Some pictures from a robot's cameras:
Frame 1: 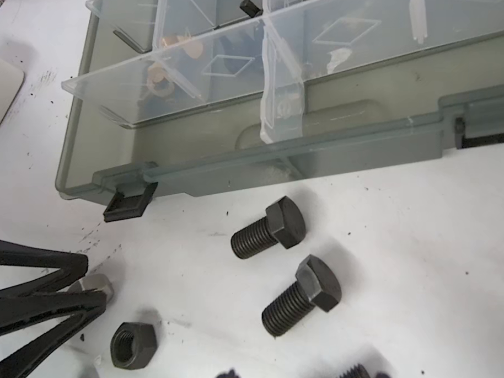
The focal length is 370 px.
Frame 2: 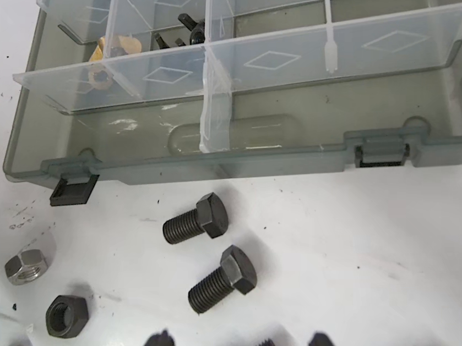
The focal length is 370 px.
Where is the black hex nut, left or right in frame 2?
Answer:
Left.
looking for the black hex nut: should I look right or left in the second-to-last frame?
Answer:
Left.
